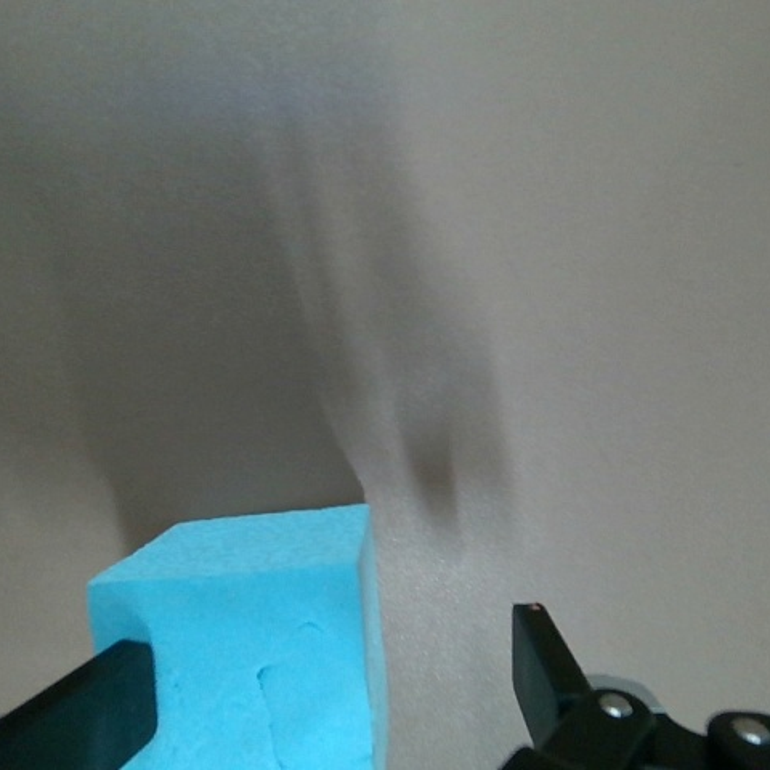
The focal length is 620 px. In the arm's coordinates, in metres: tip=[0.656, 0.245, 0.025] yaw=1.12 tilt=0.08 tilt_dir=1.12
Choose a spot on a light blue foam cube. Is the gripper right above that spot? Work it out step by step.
Light blue foam cube: pixel (251, 644)
Where the gripper would land: (331, 613)
Error right in the picture ≈ -0.018 m
Error up in the picture ≈ 0.009 m, ignoring height (the point only appears below the landing spot because of the viewpoint)
Picture right, in the arm's axes = (cos(yaw), sin(yaw)) = (cos(1.12), sin(1.12)) = (0.436, 0.900)
Picture up, in the arm's axes = (-sin(yaw), cos(yaw)) = (-0.900, 0.436)
Move = error right × picture right + error up × picture up = -0.018 × (0.436, 0.900) + 0.009 × (-0.900, 0.436) = (-0.016, -0.012) m
Goal = tip + move = (0.656, 0.245) + (-0.016, -0.012) = (0.640, 0.233) m
Distance to move = √((-0.016)² + (-0.012)²) = 0.02000 m
Lined up (within 0.02 m)? 0.02000 ≥ 0.02, so no
